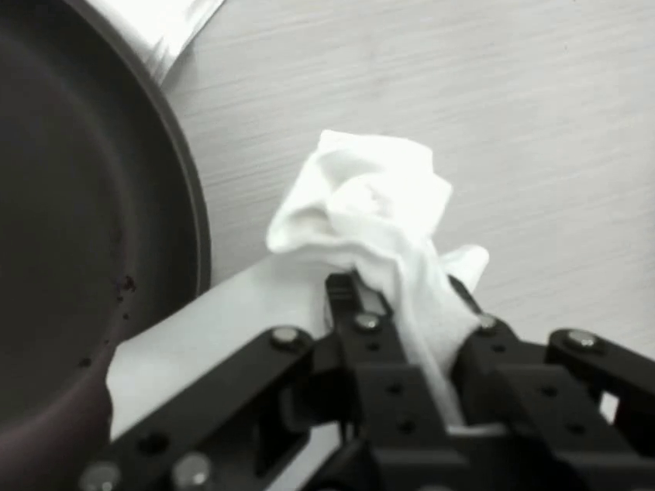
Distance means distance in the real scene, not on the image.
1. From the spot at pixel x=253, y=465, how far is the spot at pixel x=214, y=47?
~10.0 inches.
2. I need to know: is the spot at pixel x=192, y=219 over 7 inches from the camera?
Yes.
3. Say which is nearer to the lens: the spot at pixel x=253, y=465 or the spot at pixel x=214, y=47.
The spot at pixel x=253, y=465.
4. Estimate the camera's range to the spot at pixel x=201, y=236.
~10.8 inches.
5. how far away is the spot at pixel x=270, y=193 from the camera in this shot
~13.1 inches.
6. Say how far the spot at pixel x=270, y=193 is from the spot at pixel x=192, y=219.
~2.7 inches.
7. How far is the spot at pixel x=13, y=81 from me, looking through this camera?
~10.6 inches.
